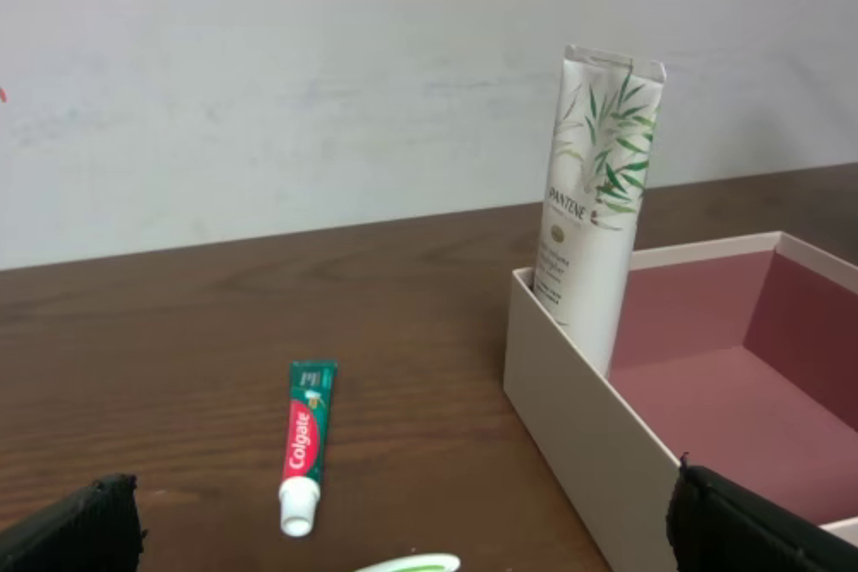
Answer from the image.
After a 20 cm push forward along its pointing axis, is the end effector still shy of the toothpaste tube at (310,372)? Write 1 for yes and 0 for no. 1
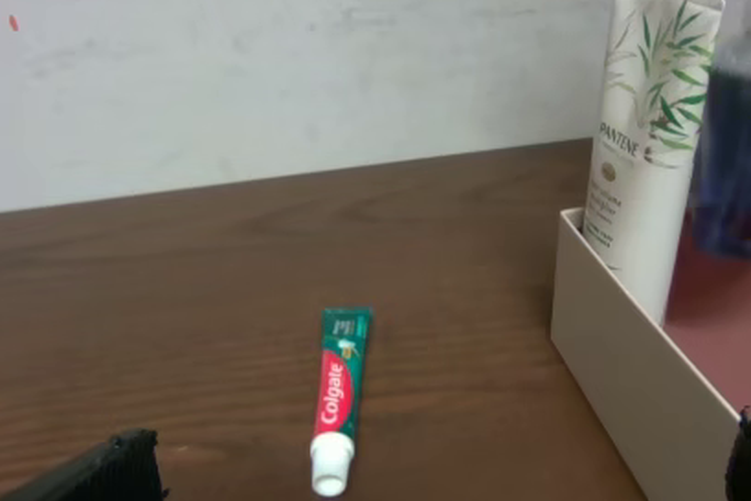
After a 60 cm push forward along its pointing axis, is the end effector still shy of the toothpaste tube at (344,320)? Write 1 for yes and 0 for no. 0
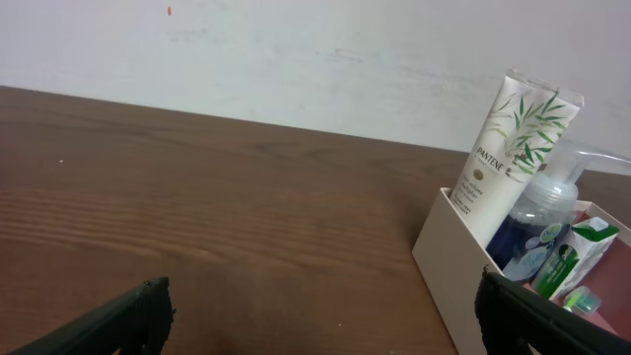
After a 30 cm push forward along its pointing axis, is the end effector still shy of the green pack? Write 1 for yes and 0 for no. 0
